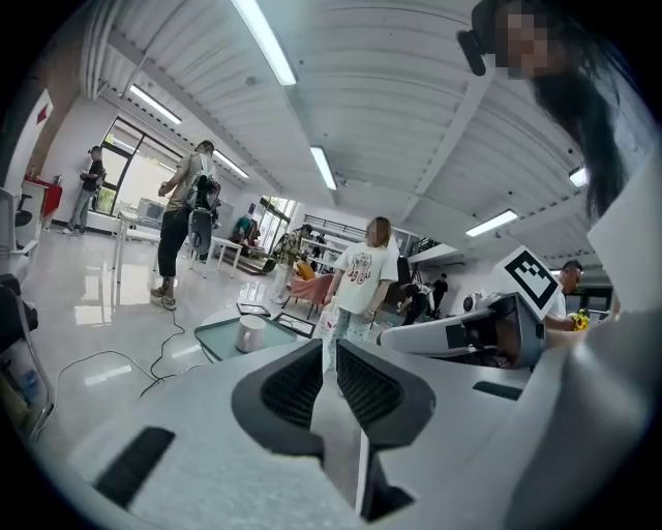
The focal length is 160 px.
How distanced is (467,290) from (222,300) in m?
6.201

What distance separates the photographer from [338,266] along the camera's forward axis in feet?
4.566

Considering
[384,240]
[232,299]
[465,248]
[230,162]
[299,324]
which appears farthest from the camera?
[465,248]

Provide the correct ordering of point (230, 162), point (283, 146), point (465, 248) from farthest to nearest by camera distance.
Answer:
point (465, 248), point (230, 162), point (283, 146)

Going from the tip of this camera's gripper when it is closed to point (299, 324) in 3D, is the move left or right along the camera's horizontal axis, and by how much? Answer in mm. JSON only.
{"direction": "left", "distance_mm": 170}

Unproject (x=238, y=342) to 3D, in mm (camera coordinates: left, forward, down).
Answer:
(273, 391, 228)

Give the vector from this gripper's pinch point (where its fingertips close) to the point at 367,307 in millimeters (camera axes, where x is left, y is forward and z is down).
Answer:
(-287, 1129, 305)

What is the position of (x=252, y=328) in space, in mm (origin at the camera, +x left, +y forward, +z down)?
(223, 397, 182)

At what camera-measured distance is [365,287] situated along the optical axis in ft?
4.017

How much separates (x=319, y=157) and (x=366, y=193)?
1.593 meters

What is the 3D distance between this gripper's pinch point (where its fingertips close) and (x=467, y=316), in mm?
103

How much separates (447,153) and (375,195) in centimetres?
199.5

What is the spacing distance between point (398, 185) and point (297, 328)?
305.8 centimetres

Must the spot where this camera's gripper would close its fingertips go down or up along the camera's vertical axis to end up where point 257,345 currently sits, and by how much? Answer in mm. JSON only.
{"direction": "down", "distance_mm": 189}

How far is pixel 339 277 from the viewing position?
141.6 centimetres

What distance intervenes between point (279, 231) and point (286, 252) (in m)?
2.532

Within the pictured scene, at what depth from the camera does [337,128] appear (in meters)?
1.818

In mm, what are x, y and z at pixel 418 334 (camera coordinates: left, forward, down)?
(-74, 118, 61)

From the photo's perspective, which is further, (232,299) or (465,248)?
(465,248)

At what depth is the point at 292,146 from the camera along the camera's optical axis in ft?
8.006

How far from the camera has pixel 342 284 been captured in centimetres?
134.3

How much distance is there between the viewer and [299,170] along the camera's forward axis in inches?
127.05

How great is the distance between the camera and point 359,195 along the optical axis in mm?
3571

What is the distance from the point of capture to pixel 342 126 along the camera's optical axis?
1757 mm

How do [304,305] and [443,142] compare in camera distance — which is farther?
[304,305]

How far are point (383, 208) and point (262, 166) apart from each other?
3.290 metres

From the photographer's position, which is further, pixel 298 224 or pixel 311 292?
pixel 298 224
